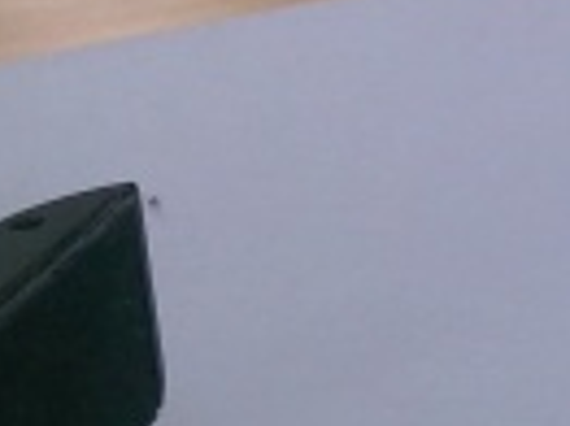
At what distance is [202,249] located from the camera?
1.061ft

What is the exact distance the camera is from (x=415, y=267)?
0.316 meters

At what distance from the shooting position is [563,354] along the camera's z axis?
285 mm

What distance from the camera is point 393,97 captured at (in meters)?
0.390

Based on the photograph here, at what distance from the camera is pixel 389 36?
42.4 centimetres

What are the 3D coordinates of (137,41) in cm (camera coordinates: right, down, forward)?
(-5.8, -7.1, 41.6)

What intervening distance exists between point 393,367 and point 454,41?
0.192m

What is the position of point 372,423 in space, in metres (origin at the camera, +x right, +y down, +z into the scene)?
(0.025, 0.060, 0.270)

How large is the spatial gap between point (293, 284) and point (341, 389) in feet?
0.144

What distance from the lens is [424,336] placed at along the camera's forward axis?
0.293 metres

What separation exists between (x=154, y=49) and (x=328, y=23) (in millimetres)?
76

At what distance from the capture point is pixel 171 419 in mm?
273

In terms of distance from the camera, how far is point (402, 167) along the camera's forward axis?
1.169ft

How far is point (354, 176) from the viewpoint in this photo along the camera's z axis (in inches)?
13.85

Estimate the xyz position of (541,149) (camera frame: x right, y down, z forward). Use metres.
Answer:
(0.101, -0.025, 0.363)
